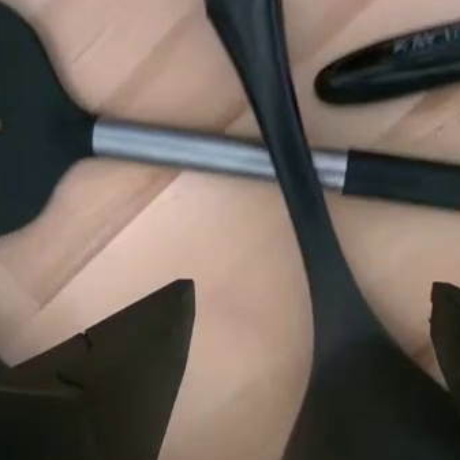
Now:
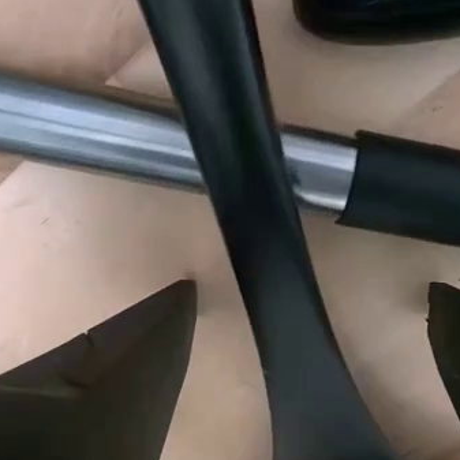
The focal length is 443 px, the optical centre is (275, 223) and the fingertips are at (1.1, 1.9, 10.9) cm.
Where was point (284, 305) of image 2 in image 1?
[320, 245]
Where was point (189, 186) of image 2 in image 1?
[265, 178]
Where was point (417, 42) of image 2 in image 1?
[378, 103]
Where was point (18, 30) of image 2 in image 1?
[182, 108]
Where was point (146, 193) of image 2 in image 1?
[243, 184]
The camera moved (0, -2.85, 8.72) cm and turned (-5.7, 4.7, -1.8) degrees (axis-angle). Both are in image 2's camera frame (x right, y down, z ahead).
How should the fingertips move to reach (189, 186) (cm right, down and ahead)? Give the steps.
Match in image 1: (265, 178)
Lens distortion: small
Without the rotation = (265, 178) rotated by (5.7, -4.7, 1.8) degrees = (230, 132)
Disparity in y = 132 − 186 = -54 px
Pixels from centre = 132 − 223 = -91 px
Depth = (focal length × move down − pixels from centre × move ahead) ÷ disparity = (443 × (-2.85) − (-91) × 8.72) ÷ (-54) = (-1262.55 − (-793.52)) ÷ (-54) = -469.03 ÷ (-54) = 8.7 cm
Right of the camera = (x − centre x) × depth ÷ focal length = (189 − 275) × 8.7 ÷ 443 = -1.7 cm
Down from the camera = (y − centre y) × depth ÷ focal length = (186 − 223) × 8.7 ÷ 443 = -0.7 cm
From the fingertips = (right, down, depth) − fingertips = (-1.7, -0.7, 8.7) − (1.1, 1.9, 10.9) = (-2.8, -2.6, -2.2) cm
Between the fingers? no
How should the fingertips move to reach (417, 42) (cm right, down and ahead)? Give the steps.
Match in image 1: (378, 103)
Lens distortion: small
Without the rotation = (378, 103) rotated by (5.7, -4.7, 1.8) degrees = (347, 59)
Disparity in x = 347 − 417 = -70 px
Pixels from centre = 347 − 275 = 72 px
Depth = (focal length × move right − pixels from centre × move ahead) ÷ disparity = (443 × 0 − 72 × 8.72) ÷ (-70) = (0 − 627.84) ÷ (-70) = -627.84 ÷ (-70) = 9.0 cm
Right of the camera = (x − centre x) × depth ÷ focal length = (417 − 275) × 9.0 ÷ 443 = 2.9 cm
Down from the camera = (y − centre y) × depth ÷ focal length = (42 − 223) × 9.0 ÷ 443 = -3.7 cm
From the fingertips = (right, down, depth) − fingertips = (2.9, -3.7, 9.0) − (1.1, 1.9, 10.9) = (1.8, -5.6, -1.9) cm
Between the fingers? no
